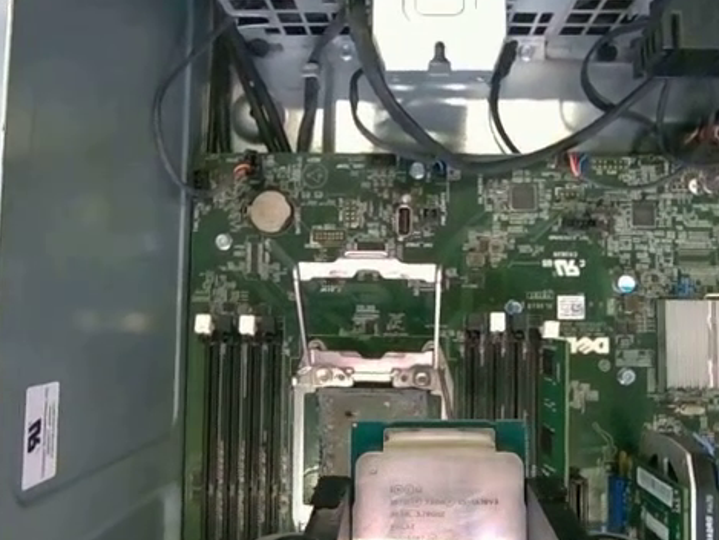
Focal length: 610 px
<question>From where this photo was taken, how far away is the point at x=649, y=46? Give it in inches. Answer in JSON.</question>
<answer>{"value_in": 9.1}</answer>
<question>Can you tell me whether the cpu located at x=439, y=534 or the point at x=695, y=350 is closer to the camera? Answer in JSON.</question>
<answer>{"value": "cpu located at x=439, y=534"}</answer>
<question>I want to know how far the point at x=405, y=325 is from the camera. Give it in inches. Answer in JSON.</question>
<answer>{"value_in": 11.5}</answer>
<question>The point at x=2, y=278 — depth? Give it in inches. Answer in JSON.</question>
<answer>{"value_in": 6.6}</answer>
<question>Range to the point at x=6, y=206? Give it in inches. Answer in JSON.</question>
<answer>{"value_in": 6.8}</answer>
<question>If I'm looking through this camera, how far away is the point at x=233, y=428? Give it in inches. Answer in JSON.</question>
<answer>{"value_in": 11.5}</answer>
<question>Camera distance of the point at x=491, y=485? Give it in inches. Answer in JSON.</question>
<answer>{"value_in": 5.9}</answer>
